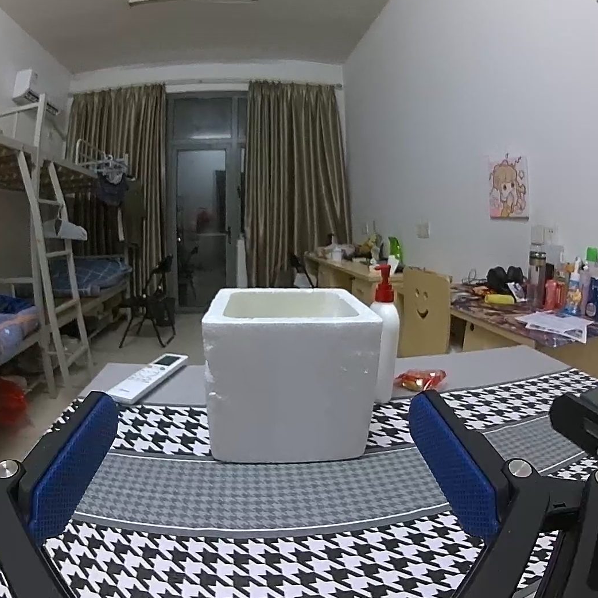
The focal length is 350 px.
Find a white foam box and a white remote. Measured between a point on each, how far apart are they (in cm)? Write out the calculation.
White foam box: at (288, 379), depth ≈ 32.8 cm
White remote: at (151, 379), depth ≈ 51.6 cm
Offset in the image plane ≈ 20.4 cm
Depth offset = 51.6 - 32.8 = 18.8 cm
Distance = √(offset in the image plane² + depth offset²) = √(20.4² + 18.8²) = 27.7 cm
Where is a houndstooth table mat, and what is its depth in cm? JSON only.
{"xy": [260, 568], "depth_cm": 20.6}
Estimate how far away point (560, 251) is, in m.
1.072
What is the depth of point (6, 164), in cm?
169.3
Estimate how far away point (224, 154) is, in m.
3.930
